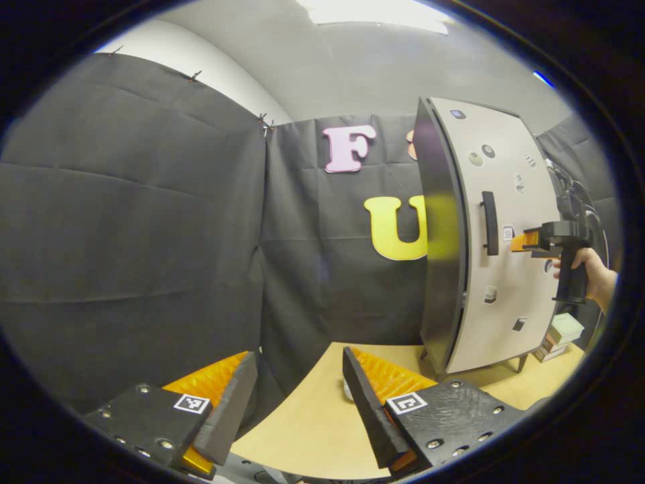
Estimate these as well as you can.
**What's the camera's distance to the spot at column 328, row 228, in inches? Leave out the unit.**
40.4

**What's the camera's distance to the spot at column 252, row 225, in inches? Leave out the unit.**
41.0

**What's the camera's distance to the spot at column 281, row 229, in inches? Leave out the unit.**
41.6

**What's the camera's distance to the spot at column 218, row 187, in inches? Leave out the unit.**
32.3

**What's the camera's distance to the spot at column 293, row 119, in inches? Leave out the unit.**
106.3

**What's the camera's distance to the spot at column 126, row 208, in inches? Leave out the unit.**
16.7

